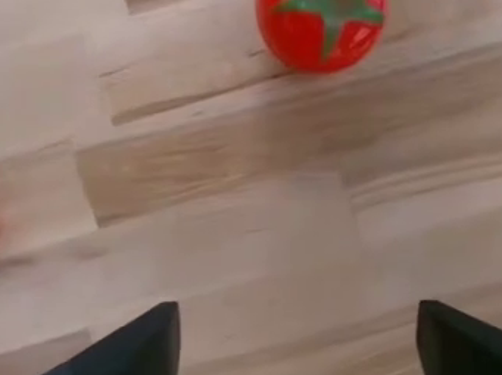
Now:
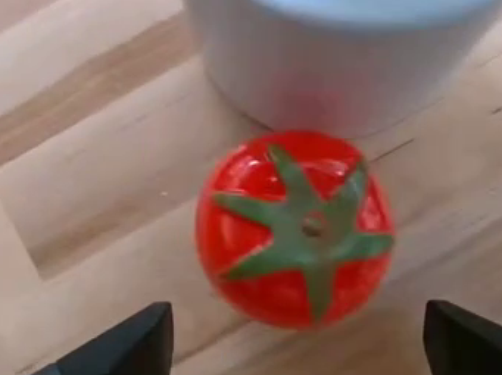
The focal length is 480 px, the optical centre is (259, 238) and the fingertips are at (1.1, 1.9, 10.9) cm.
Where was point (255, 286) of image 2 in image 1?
[289, 22]
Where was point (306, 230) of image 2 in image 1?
out of view
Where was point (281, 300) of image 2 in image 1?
[306, 36]
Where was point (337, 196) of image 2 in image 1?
out of view
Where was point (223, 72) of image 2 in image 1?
out of view
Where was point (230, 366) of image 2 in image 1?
[251, 106]
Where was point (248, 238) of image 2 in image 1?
out of view
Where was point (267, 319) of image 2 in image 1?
[291, 53]
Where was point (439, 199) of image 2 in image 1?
[420, 28]
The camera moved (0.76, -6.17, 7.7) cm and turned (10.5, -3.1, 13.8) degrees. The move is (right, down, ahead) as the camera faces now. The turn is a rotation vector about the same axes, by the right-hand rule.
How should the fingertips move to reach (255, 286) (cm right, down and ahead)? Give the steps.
Same point in image 1: (289, 22)
Lens distortion: small
With the camera's turn undone = (289, 22) rotated by (-10.5, 3.1, -13.8) degrees = (273, 116)
Shift in y = 116 − 286 = -170 px
Pixels from centre = 116 − 238 = -122 px
Depth = (focal length × move down − pixels from centre × move ahead) ÷ shift = (480 × (-6.17) − (-122) × 7.7) ÷ (-170) = (-2961.6 − (-939.4)) ÷ (-170) = -2022.2 ÷ (-170) = 11.9 cm
Right of the camera = (x − centre x) × depth ÷ focal length = (255 − 259) × 11.9 ÷ 480 = -0.1 cm
Down from the camera = (y − centre y) × depth ÷ focal length = (286 − 238) × 11.9 ÷ 480 = 1.2 cm
Offset = (right, down, depth) − fingertips = (-0.1, 1.2, 11.9) − (1.1, 1.9, 10.9) = (-1.2, -0.7, 1.0) cm
If I closed now, would that point be between the fingertips? maybe
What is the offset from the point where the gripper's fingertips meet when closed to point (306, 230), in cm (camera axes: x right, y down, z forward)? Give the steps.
Same point in image 1: out of view, so can't triangulate
Estimated depth ≈ 11.4 cm
Right of the camera = (x − centre x) × depth ÷ focal length = (306 − 259) × 11.4 ÷ 480 = 1.1 cm
Down from the camera = (y − centre y) × depth ÷ focal length = (230 − 238) × 11.4 ÷ 480 = -0.2 cm
Offset = (right, down, depth) − fingertips = (1.1, -0.2, 11.4) − (1.1, 1.9, 10.9) = (0.0, -2.1, 0.5) cm
If I closed now, would that point be between the fingertips? maybe
